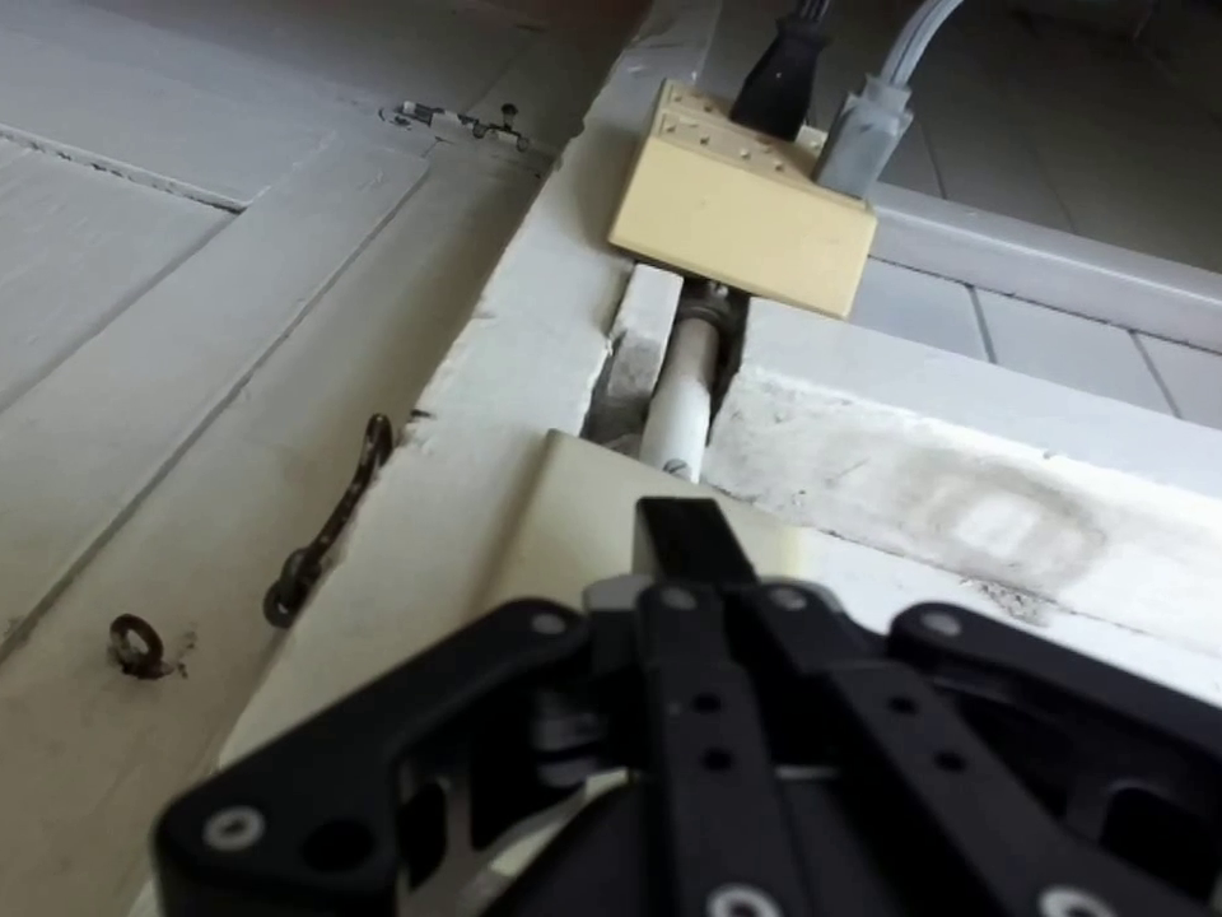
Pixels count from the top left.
Can I get the width of the yellowish outlet box? A rough figure will do.
=> 8 cm
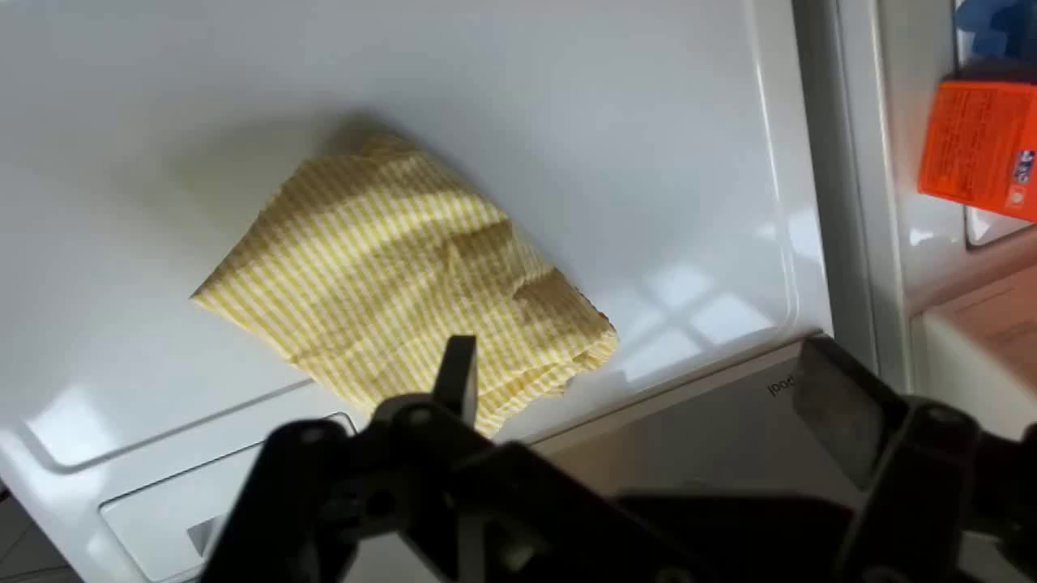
Can I get the width of the yellow checked cloth? A rough figure will do.
=> 23 cm
